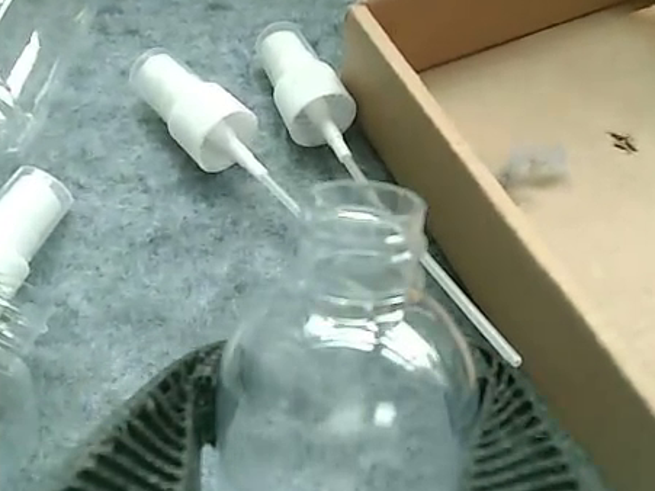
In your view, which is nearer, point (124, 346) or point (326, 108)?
point (124, 346)

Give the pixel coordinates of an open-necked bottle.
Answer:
(352, 278)

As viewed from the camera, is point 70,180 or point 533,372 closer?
point 533,372

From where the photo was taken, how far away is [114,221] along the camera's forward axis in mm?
195

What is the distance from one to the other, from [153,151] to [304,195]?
0.165ft

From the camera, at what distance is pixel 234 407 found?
110 mm

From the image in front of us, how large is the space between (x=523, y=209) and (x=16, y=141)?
0.527ft

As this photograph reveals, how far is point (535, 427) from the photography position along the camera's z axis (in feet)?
0.321

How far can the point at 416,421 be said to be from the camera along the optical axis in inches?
4.10

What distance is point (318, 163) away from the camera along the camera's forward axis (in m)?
0.211

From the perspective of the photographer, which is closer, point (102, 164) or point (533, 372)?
point (533, 372)

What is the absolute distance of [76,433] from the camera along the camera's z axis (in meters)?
0.166

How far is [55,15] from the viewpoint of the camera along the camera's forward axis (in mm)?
233

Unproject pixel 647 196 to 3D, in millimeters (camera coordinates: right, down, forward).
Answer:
(104, -16, 213)

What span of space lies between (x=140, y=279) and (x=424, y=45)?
0.396ft

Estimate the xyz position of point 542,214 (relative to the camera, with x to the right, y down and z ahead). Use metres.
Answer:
(0.068, -0.010, 0.207)

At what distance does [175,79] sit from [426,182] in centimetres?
8.3

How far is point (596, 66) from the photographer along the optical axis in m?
0.240
